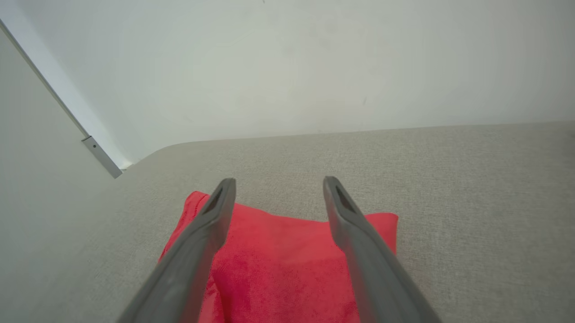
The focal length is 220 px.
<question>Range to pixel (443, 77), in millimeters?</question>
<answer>430 millimeters</answer>
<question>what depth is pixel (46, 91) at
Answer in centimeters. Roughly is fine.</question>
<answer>78 centimeters</answer>
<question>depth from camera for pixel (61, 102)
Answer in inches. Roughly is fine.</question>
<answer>32 inches</answer>
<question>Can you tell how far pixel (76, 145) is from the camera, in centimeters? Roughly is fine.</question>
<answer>93 centimeters</answer>
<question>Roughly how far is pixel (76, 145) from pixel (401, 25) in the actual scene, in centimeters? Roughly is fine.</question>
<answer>126 centimeters</answer>
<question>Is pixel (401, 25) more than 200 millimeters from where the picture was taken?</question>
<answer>yes</answer>
